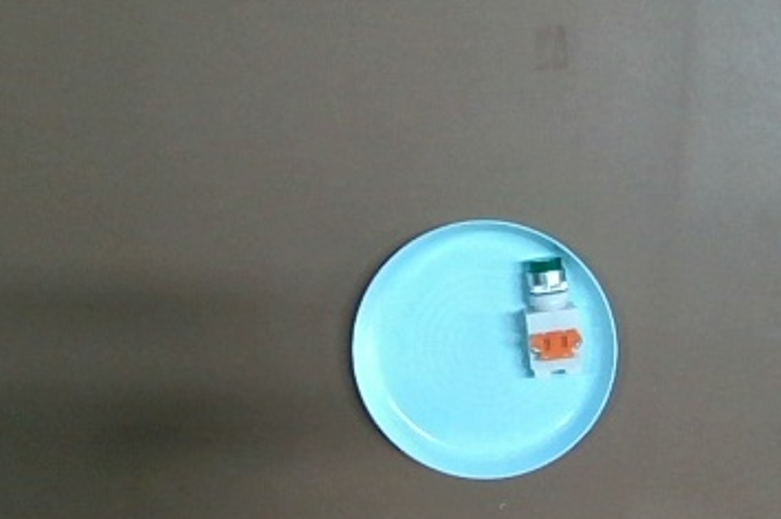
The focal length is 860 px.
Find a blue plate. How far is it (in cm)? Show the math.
Pixel: (447, 385)
Endpoints: (393, 258), (577, 441)
Size in the image = √((577 − 393)² + (441 − 258)²) = 260 px
True size ≈ 18.5 cm
Distance = focal length × true size ÷ size in the image = 860 × 18.5 ÷ 260 = 61.2 cm
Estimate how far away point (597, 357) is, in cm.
60.6
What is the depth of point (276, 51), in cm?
58.5
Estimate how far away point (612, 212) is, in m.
0.600
